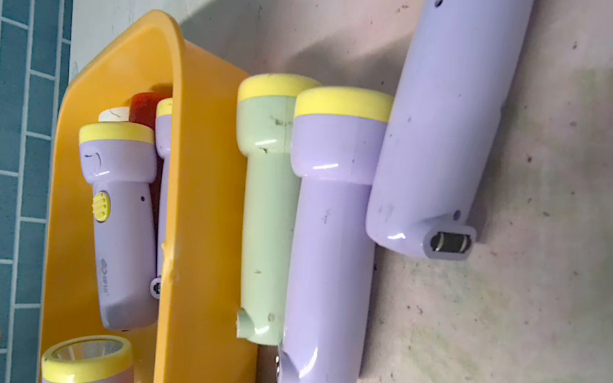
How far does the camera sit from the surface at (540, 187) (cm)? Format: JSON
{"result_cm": 15.3}
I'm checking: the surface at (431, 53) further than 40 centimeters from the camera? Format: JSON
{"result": false}
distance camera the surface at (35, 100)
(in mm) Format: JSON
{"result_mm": 696}
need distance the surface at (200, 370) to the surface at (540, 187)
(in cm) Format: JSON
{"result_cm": 16.6}
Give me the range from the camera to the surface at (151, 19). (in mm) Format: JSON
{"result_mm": 239}
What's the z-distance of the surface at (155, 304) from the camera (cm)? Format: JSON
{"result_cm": 27.5}
